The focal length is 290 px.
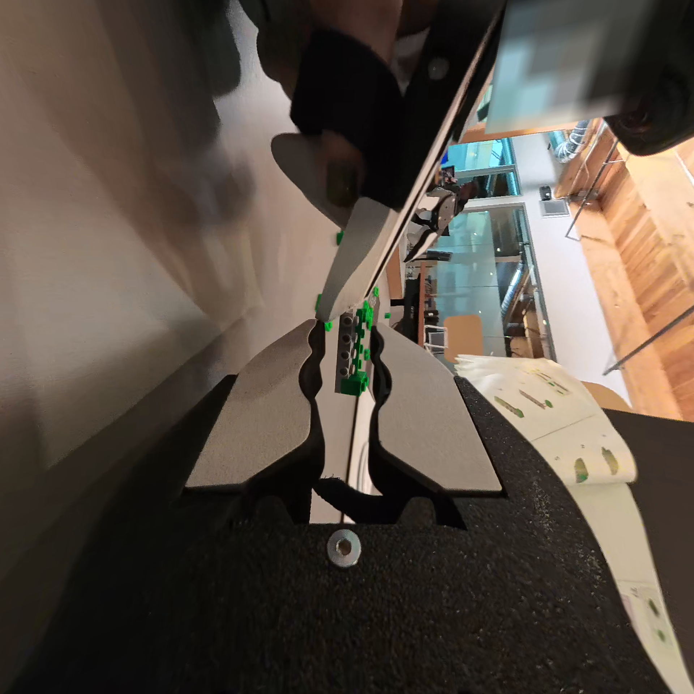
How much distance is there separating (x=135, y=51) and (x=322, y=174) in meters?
0.061

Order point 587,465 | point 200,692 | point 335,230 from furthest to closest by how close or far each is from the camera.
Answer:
point 587,465 → point 335,230 → point 200,692

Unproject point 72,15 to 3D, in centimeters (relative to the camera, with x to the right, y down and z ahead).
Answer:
(-6.5, -7.8, 6.9)

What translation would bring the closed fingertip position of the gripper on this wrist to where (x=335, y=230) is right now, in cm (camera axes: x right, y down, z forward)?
(-1.1, -9.8, 12.7)

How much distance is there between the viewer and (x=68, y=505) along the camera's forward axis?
7.0cm

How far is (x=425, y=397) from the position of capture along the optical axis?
0.086 meters

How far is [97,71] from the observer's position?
74 millimetres

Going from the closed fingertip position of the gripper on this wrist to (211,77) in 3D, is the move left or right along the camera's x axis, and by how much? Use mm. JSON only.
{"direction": "left", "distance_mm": 52}

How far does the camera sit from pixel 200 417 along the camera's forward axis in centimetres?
7.8

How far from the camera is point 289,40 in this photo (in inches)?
4.11

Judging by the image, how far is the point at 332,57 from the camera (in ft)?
0.277

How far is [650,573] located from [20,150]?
0.566 m

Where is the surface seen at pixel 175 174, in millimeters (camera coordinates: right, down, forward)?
(-57, -58, 97)

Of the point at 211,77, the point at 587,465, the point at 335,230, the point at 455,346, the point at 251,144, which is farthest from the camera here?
the point at 455,346

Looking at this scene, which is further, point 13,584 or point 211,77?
point 211,77

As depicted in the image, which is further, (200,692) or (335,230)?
(335,230)

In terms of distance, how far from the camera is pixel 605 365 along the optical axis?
3623 mm

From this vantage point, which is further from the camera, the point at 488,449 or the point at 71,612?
the point at 488,449

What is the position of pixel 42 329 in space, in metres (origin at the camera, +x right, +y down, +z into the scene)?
(-0.068, -0.004, 0.065)

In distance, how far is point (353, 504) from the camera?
12.2 cm

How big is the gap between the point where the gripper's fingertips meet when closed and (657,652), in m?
0.475

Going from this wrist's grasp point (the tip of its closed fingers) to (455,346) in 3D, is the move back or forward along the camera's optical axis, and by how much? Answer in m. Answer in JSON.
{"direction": "forward", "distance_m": 1.781}

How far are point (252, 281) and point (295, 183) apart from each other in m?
0.050

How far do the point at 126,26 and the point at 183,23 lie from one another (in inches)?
1.13

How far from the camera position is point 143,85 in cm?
8.6

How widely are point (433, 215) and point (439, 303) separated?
4472 millimetres
